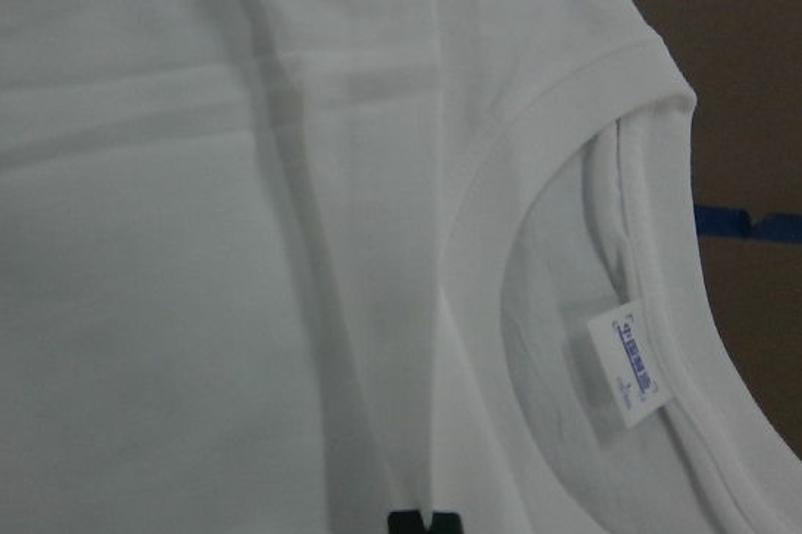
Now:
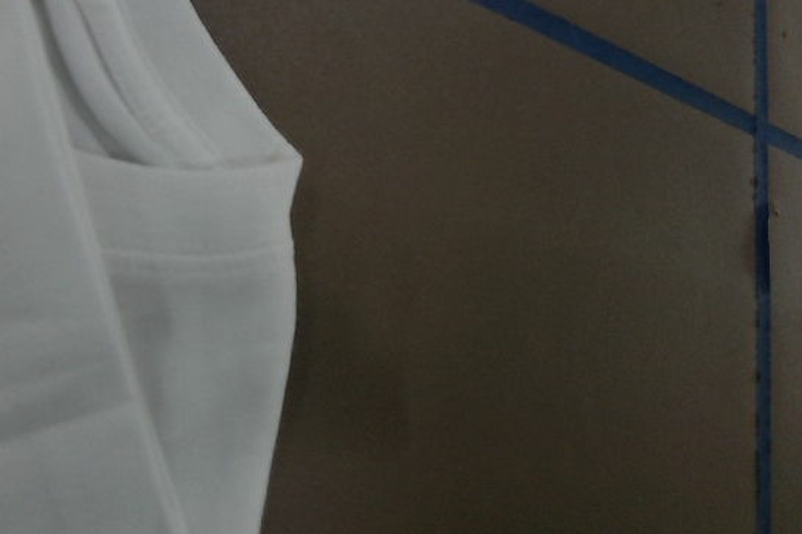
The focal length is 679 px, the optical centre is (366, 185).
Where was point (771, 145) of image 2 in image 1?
out of view
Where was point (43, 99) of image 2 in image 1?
[721, 492]
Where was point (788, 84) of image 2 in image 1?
out of view
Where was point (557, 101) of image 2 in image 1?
out of view
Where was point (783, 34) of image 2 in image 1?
out of view
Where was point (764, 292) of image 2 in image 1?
out of view
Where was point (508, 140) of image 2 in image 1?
out of view
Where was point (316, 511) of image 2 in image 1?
out of view
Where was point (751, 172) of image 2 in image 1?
out of view
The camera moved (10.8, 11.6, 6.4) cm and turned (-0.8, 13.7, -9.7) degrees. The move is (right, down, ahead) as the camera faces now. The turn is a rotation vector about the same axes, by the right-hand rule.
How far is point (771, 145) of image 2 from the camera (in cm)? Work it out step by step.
In image 1: out of view, so can't triangulate
Depth: about 31.4 cm
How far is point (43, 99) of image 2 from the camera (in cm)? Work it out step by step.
In image 1: (721, 492)
Lens distortion: small
With the camera's turn undone = (721, 492) rotated by (0.8, -13.7, 9.7) degrees = (484, 495)
Parallax in x = 484 - 43 = 441 px
Pixels from centre = 484 - 366 = 118 px
Depth = (focal length * move right - pixels from centre * move ahead) / parallax = (679 * 10.8 - 118 * 6.4) / 441 = (7333.2 - 755.2) / 441 = 6578 / 441 = 14.9 cm
